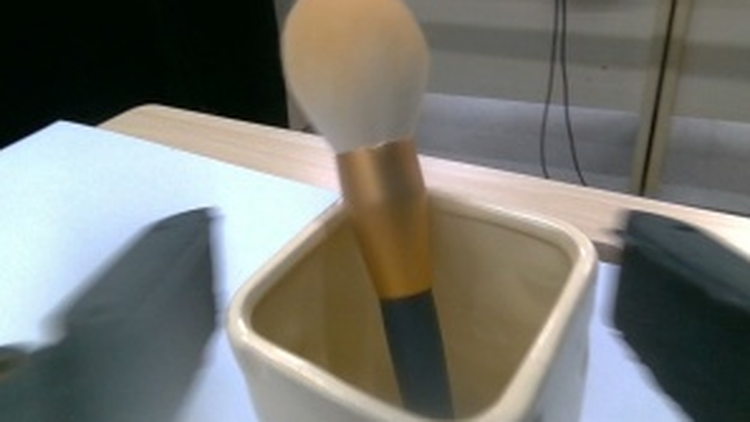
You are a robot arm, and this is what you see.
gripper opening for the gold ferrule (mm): 22
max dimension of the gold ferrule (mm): 45
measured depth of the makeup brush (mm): 151
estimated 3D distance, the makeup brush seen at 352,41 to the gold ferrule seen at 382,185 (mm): 41
